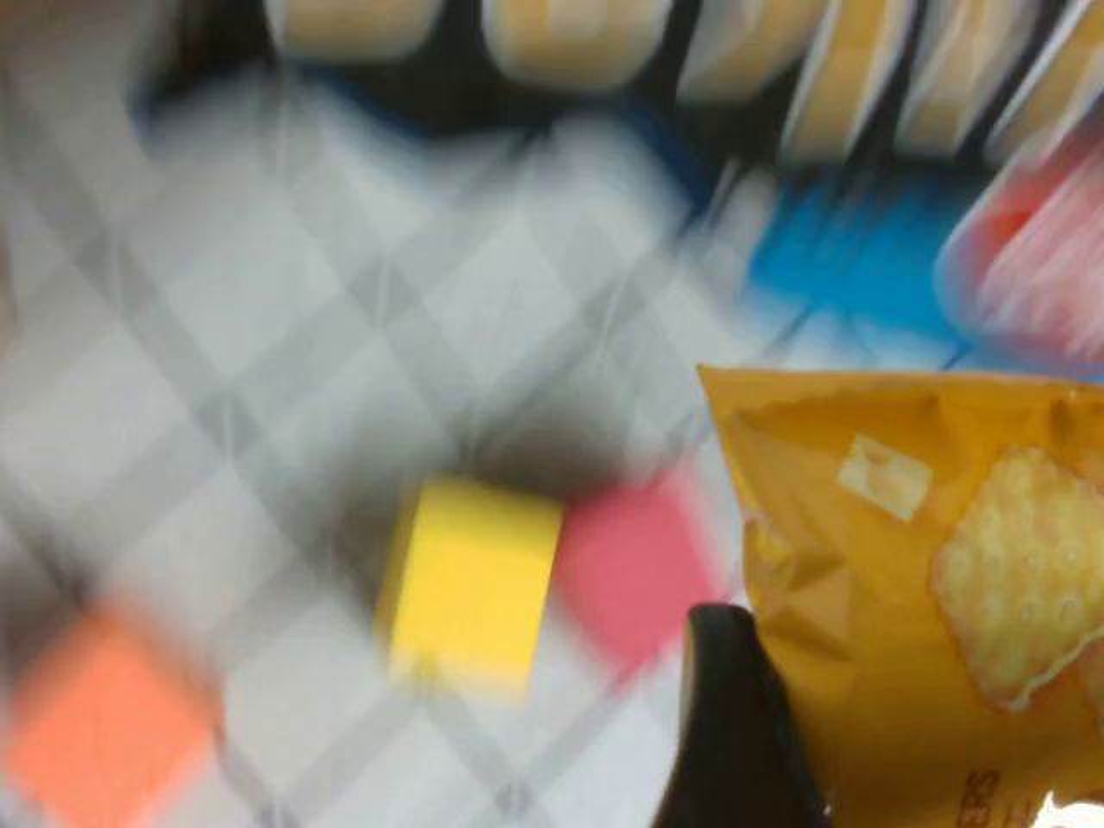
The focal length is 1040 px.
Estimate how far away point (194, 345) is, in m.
0.278
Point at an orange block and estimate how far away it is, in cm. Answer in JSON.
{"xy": [116, 720], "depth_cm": 24.4}
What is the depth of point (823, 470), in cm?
12.6
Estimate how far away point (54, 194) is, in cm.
26.7
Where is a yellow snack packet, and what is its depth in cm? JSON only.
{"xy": [925, 508], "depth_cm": 12.1}
